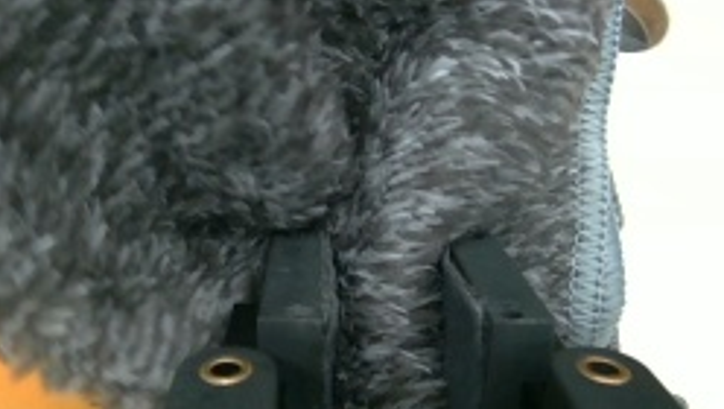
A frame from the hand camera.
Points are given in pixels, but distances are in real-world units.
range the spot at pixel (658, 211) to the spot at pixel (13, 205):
242 millimeters.
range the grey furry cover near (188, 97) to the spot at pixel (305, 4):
19 millimeters.
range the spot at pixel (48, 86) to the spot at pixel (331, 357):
47 millimeters.
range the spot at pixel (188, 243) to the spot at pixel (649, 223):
215 millimeters.
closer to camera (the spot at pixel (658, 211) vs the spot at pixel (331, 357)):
The spot at pixel (331, 357).
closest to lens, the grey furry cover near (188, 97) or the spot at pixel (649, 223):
The grey furry cover near (188, 97).
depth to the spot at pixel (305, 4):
80 millimeters.
